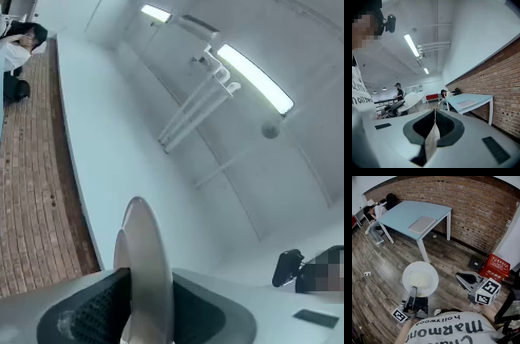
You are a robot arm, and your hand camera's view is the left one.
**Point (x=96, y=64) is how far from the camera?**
2.80 metres

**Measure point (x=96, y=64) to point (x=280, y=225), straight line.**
4.19 metres

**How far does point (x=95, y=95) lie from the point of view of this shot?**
2.11 metres

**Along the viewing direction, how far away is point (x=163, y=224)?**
1.60 metres

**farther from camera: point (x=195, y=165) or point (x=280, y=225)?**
point (x=195, y=165)

